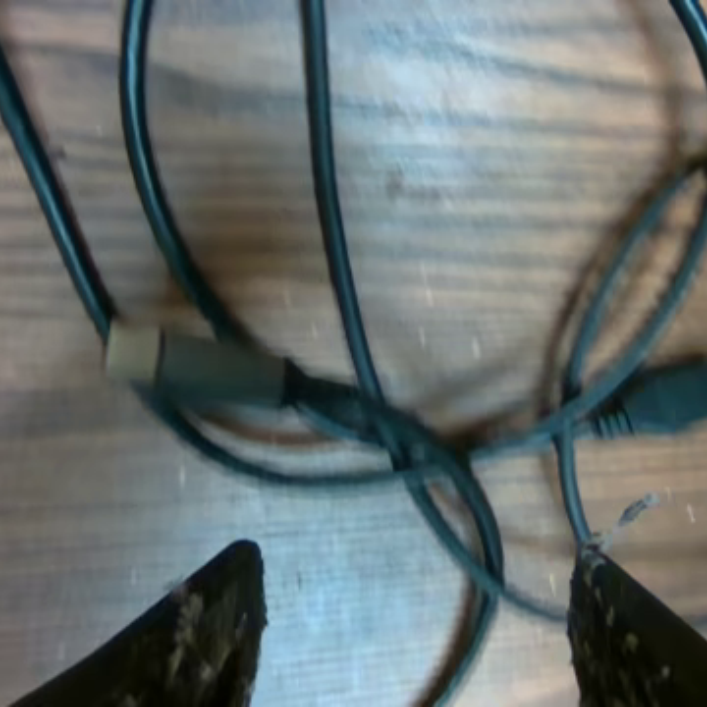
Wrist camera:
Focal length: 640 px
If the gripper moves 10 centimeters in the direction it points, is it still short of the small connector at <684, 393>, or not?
No
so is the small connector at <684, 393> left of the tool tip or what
No
